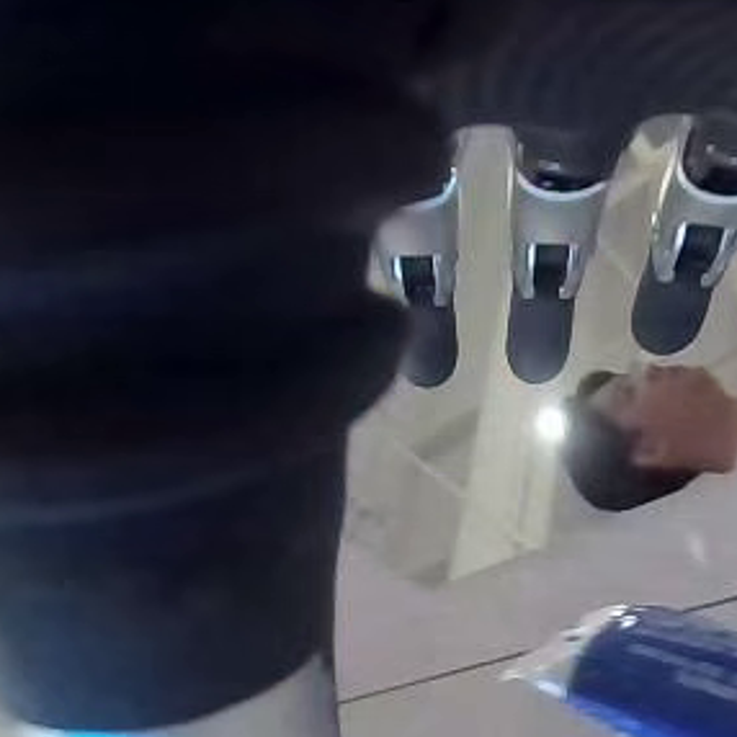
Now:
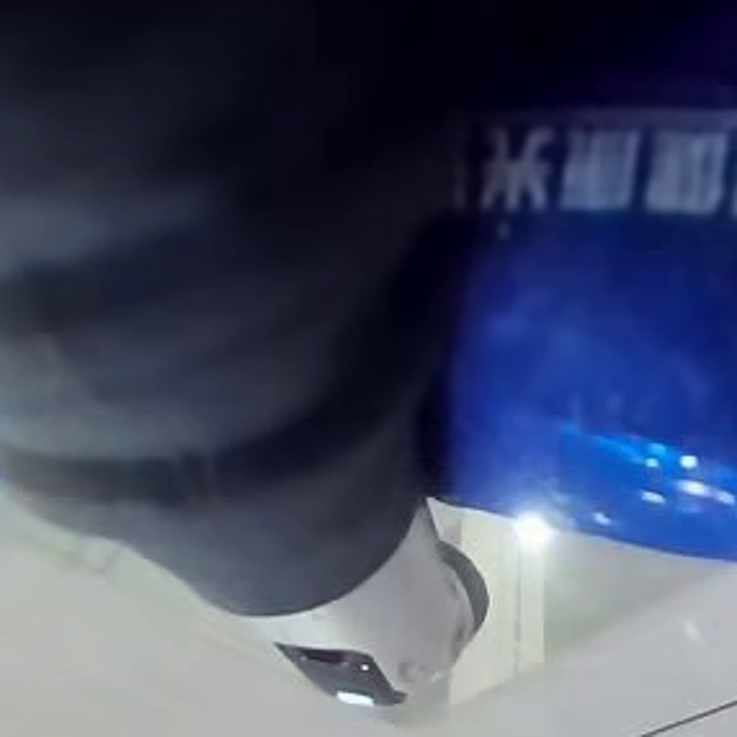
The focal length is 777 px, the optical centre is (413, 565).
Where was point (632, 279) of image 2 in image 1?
moved
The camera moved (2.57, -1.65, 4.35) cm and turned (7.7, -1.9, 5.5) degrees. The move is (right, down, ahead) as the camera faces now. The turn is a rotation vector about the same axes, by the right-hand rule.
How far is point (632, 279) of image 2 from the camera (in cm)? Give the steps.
Match in image 1: it moved, so can't triangulate
Estimated depth ≈ 7.5 cm
